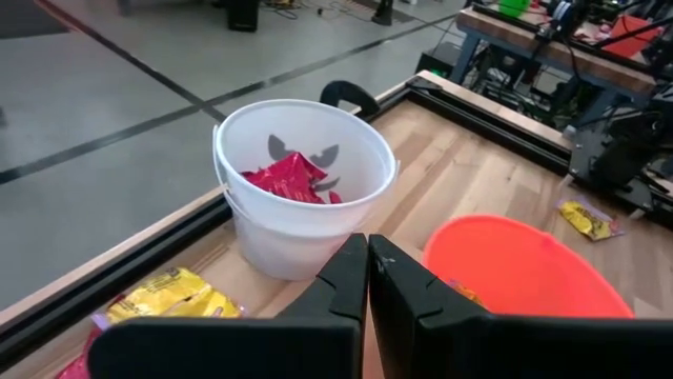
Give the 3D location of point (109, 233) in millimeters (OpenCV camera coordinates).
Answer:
(-869, 153, 1282)

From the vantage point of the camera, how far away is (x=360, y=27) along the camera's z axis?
3920 mm

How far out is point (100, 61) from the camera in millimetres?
2179

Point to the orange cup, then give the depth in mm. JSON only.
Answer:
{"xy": [526, 266], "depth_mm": 273}

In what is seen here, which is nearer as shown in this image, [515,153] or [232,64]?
[515,153]

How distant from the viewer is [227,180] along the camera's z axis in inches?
9.81

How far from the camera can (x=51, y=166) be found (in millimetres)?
1456

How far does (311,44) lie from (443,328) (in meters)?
3.470

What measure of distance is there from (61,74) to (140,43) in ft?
2.168

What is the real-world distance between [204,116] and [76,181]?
75.6 cm

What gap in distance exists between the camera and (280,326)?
0.110 feet

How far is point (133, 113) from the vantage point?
73.09 inches

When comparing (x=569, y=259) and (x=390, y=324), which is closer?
(x=390, y=324)

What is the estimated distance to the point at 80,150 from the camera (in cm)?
156.9

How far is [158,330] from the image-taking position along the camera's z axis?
1.32 inches

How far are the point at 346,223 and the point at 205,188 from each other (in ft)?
4.719

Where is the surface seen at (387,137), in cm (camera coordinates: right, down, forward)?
(7.7, -8.8, 54.1)

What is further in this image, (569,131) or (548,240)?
(569,131)
